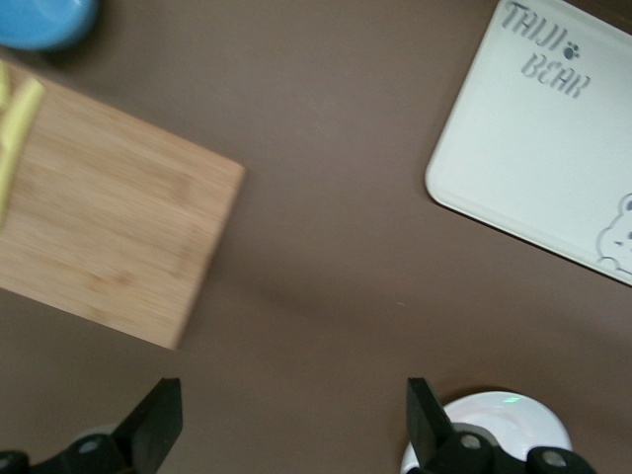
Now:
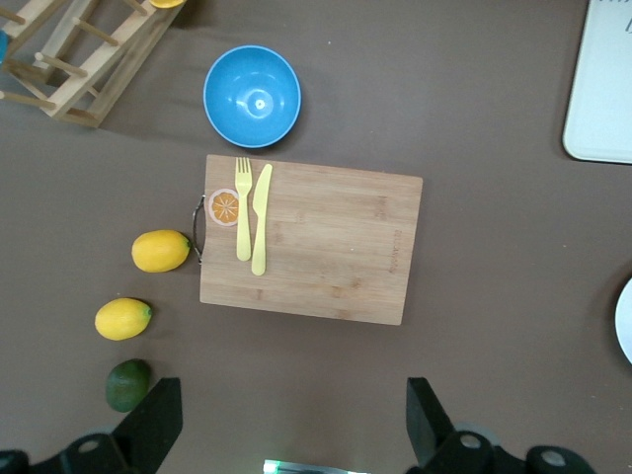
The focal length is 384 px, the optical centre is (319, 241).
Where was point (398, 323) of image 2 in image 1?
[167, 345]
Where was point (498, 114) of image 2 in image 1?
[359, 117]
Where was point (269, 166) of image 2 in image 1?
[38, 85]
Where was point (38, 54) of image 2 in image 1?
out of view
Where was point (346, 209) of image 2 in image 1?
[132, 177]
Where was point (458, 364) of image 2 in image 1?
[238, 417]
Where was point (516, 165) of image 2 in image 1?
[366, 188]
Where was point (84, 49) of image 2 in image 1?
out of view
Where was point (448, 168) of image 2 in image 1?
[283, 165]
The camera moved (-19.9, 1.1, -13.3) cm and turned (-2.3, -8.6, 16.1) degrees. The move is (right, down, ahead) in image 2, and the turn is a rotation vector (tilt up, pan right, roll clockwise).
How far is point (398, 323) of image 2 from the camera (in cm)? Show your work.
In image 1: (167, 345)
Lens distortion: small
With the camera's turn undone = (167, 345) rotated by (2.3, 8.6, -16.1) degrees = (261, 353)
Disparity in x = 261 - 398 = -137 px
Pixels from centre = 261 - 319 = -58 px
Depth = (focal length * move right - pixels from centre * move ahead) / disparity = (384 * (-19.9) - (-58) * (-13.3)) / (-137) = (-7641.6 - 771.4) / (-137) = -8413 / (-137) = 61.4 cm
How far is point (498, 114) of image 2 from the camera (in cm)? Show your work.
In image 1: (359, 117)
Lens distortion: small
With the camera's turn undone = (359, 117) rotated by (2.3, 8.6, -16.1) degrees = (379, 82)
Disparity in x = 379 - 498 = -119 px
Pixels from centre = 379 - 319 = 60 px
Depth = (focal length * move right - pixels from centre * move ahead) / disparity = (384 * (-19.9) - 60 * (-13.3)) / (-119) = (-7641.6 - (-798)) / (-119) = -6843.6 / (-119) = 57.5 cm
